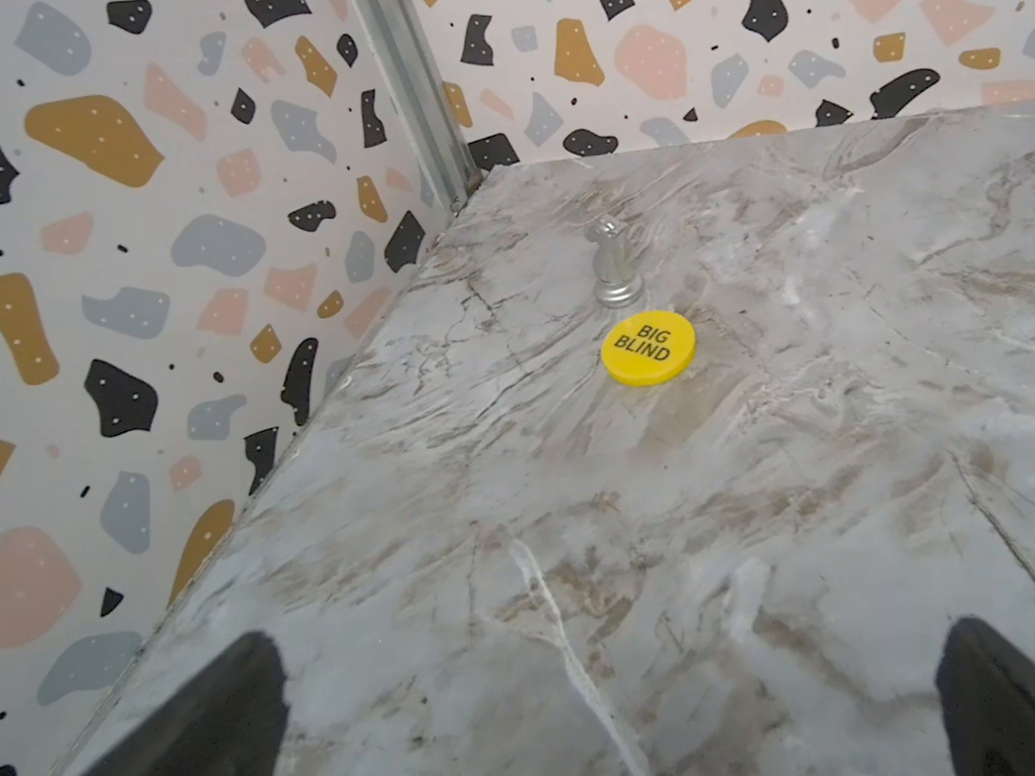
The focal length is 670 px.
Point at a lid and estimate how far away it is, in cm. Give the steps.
Pixel: (650, 344)
Endpoints: (603, 361), (695, 335)
Size in the image = √((695 - 603)² + (361 - 335)²) = 96 px
Actual size ≈ 4.9 cm
Depth = focal length · actual size / size in the image = 670 · 4.9 / 96 = 34.2 cm
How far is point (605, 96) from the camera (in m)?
0.558
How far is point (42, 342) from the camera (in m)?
0.320
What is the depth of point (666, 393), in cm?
32.6
